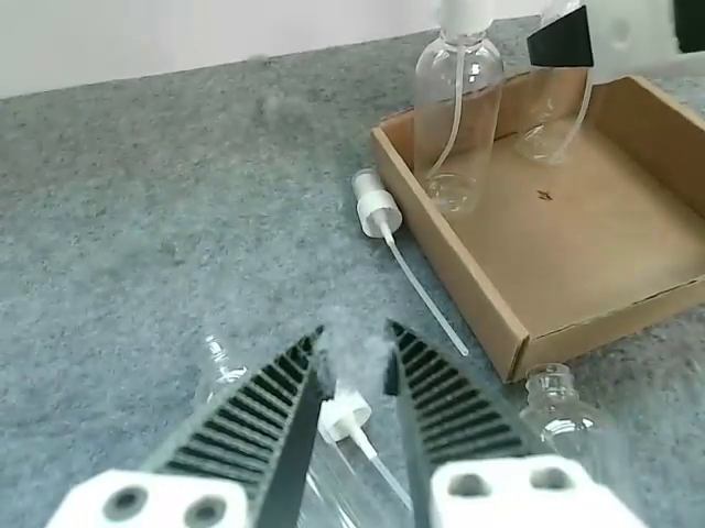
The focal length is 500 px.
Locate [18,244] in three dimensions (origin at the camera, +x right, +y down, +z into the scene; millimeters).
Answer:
(-208, -12, 311)

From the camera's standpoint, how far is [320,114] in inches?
14.15

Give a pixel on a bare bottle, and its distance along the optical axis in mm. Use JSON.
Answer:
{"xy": [220, 356], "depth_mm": 250}

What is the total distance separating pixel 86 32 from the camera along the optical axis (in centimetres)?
38.4

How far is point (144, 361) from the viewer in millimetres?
253

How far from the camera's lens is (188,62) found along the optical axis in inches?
16.12

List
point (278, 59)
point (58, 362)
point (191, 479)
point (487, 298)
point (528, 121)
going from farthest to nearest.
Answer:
point (278, 59) > point (528, 121) > point (58, 362) > point (487, 298) > point (191, 479)

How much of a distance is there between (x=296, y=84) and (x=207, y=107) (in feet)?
0.23

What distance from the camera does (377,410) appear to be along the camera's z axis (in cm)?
22.6

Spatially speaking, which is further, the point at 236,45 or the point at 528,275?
the point at 236,45

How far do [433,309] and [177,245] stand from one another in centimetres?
15.6

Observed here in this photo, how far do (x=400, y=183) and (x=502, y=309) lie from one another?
9.5 centimetres

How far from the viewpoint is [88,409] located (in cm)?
24.0

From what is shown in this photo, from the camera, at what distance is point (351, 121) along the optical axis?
352 mm

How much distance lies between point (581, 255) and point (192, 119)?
11.09 inches

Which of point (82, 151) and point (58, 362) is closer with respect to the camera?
point (58, 362)

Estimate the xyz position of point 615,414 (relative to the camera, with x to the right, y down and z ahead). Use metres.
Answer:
(0.114, 0.065, 0.217)

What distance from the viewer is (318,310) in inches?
10.27
